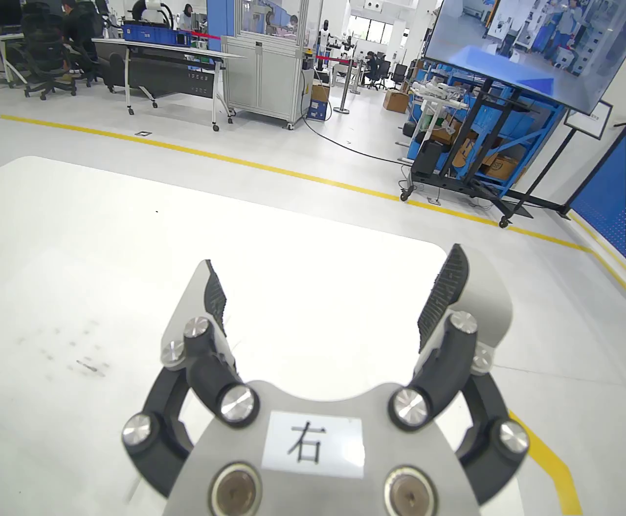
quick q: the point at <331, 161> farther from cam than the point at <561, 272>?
Yep
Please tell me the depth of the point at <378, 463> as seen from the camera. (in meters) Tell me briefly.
Its depth is about 0.05 m.
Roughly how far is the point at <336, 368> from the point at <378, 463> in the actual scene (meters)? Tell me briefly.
Close to 0.25 m.
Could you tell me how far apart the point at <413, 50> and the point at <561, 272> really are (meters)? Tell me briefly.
I'd say 5.55 m.
